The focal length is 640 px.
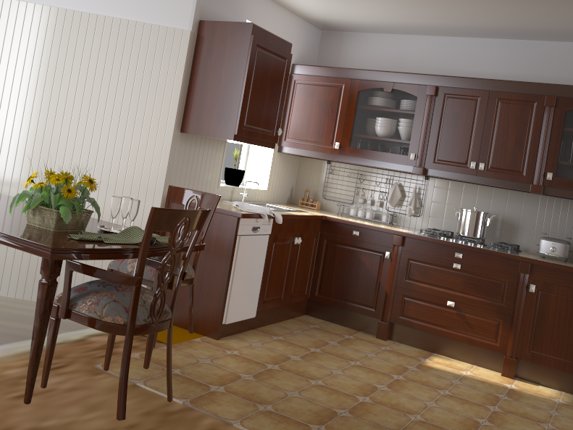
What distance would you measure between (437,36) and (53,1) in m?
3.08

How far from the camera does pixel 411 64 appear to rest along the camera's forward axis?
5420 millimetres

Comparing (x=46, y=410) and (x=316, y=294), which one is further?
(x=316, y=294)

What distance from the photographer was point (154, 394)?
10.2ft

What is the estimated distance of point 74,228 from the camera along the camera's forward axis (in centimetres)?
254

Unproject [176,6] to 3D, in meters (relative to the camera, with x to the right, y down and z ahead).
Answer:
(-0.74, -1.40, 4.18)

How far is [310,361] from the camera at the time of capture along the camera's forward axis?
4.03 m

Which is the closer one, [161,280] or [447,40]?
[161,280]

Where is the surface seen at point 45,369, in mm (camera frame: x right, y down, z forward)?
(-892, 566, 2423)

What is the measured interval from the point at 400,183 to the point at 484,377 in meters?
1.75

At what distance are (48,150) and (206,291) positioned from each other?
1404mm

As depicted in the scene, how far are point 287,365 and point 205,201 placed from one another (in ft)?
3.70

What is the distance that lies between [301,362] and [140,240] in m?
1.78

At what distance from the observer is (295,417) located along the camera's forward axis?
312 centimetres

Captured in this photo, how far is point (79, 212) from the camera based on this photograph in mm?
2499

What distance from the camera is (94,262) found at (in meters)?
4.29

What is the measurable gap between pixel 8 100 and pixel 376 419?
9.88ft

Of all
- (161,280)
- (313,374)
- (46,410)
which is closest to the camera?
(161,280)

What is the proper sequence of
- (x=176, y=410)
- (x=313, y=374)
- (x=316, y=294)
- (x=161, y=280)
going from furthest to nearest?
(x=316, y=294)
(x=313, y=374)
(x=176, y=410)
(x=161, y=280)

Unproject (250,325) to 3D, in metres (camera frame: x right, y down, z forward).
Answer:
(-0.25, 0.75, 4.49)

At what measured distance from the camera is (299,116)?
5.40m

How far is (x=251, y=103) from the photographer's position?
4.18m

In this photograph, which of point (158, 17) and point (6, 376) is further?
point (158, 17)
